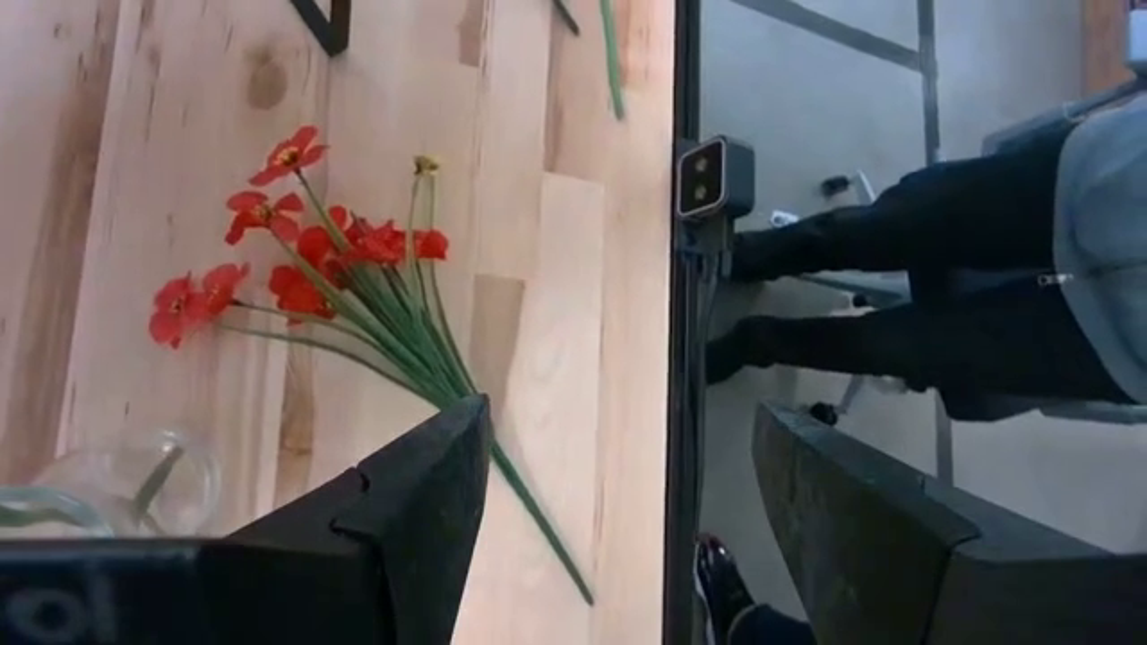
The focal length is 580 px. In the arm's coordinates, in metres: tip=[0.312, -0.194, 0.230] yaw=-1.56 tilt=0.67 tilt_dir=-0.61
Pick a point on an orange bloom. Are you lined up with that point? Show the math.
Orange bloom: pixel (181, 314)
Spot straight below the gripper: (417, 432)
Gap right in the picture ≈ -0.110 m
Gap up in the picture ≈ 0.051 m
Picture right, in the arm's axes = (cos(yaw), sin(yaw)) = (cos(-1.56), sin(-1.56)) = (0.011, -1.000)
Picture up, in the arm's axes = (-sin(yaw), cos(yaw)) = (1.000, 0.011)
Move = gap right × picture right + gap up × picture up = -0.110 × (0.011, -1.000) + 0.051 × (1.000, 0.011) = (0.050, 0.111) m
New position = tip + move = (0.312, -0.194) + (0.050, 0.111) = (0.362, -0.083) m
Distance to move = √(0.050² + 0.111²) = 0.122 m
Lined up (within 0.02 m)? 0.122 ≥ 0.02, so no
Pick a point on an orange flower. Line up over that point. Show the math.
Orange flower: pixel (257, 215)
Spot straight below the gripper: (417, 432)
Gap right in the picture ≈ -0.082 m
Gap up in the picture ≈ 0.089 m
Picture right, in the arm's axes = (cos(yaw), sin(yaw)) = (cos(-1.56), sin(-1.56)) = (0.011, -1.000)
Picture up, in the arm's axes = (-sin(yaw), cos(yaw)) = (1.000, 0.011)
Move = gap right × picture right + gap up × picture up = -0.082 × (0.011, -1.000) + 0.089 × (1.000, 0.011) = (0.088, 0.083) m
New position = tip + move = (0.312, -0.194) + (0.088, 0.083) = (0.400, -0.111) m
Distance to move = √(0.088² + 0.083²) = 0.121 m
Lined up to begin with (within 0.02 m)? 0.121 ≥ 0.02, so no
